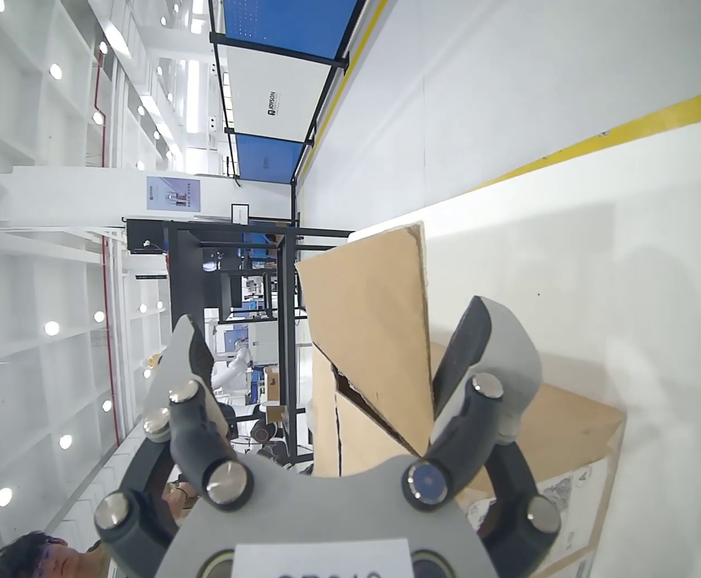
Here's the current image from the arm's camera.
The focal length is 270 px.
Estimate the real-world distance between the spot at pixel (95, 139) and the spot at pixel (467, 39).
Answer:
Somewhere around 4970 mm.
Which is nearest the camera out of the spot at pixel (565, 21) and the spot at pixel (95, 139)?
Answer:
The spot at pixel (565, 21), by the look of it.
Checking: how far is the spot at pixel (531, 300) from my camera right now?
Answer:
Around 248 mm.
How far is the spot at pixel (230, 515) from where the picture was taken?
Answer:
About 52 mm.
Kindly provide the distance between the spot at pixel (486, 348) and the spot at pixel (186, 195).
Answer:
roughly 3382 mm
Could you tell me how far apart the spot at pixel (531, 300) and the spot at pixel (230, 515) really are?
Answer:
My estimate is 276 mm.
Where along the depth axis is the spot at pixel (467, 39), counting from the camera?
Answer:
1078 mm, roughly.
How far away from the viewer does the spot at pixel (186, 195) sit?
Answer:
The camera is 2764 mm from the spot at pixel (186, 195).
